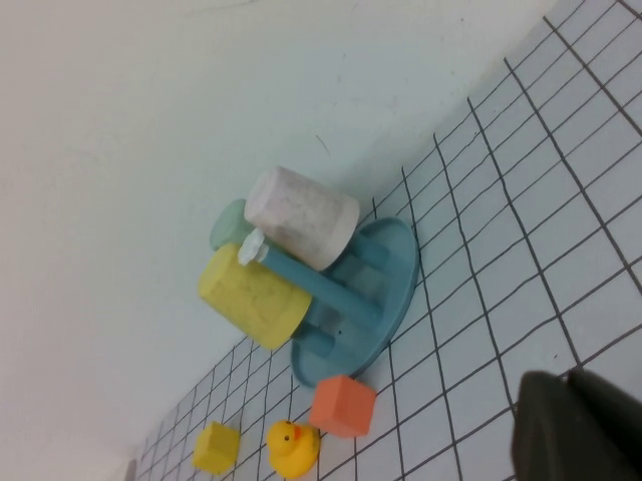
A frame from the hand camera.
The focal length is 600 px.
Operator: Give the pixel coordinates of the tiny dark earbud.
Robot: not visible
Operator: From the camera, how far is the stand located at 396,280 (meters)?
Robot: 0.468 meters
